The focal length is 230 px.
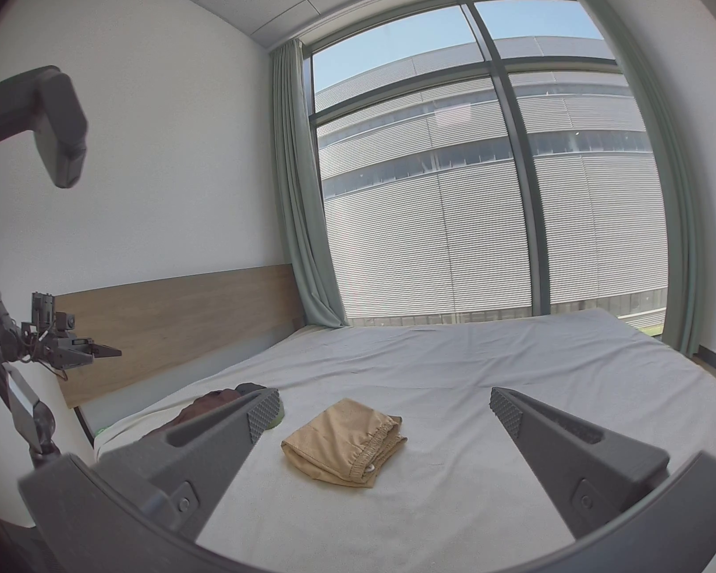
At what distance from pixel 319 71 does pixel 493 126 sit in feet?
5.282

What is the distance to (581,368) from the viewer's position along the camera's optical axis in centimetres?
51.4

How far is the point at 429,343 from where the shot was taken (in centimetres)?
105.3

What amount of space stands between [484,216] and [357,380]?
118.0cm

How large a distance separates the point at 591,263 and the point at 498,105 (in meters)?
1.178

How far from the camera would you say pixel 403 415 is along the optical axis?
58.4 cm

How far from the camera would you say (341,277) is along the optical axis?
163.6 centimetres

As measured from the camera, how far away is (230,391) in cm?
71.9

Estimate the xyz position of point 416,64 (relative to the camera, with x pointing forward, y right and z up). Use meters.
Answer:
(1.235, 0.395, 1.656)

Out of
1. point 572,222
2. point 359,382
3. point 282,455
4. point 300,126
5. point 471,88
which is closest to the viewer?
point 282,455

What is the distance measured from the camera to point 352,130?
152.4cm

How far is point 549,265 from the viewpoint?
1014mm

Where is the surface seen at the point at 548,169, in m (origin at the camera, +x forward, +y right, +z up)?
(0.962, 1.094, 0.681)

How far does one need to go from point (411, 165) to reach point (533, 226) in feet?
2.837

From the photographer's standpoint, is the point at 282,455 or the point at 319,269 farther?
the point at 319,269

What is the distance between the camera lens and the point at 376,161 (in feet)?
4.841

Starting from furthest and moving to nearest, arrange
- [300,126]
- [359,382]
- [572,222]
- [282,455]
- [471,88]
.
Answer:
[300,126]
[471,88]
[572,222]
[359,382]
[282,455]

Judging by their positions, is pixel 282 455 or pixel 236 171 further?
pixel 236 171

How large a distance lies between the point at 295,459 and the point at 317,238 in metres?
1.312

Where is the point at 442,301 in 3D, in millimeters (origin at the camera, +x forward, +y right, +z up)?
(1407, 540, -100)

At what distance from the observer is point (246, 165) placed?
1.394m

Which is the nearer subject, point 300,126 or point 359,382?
point 359,382

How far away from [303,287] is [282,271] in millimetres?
194
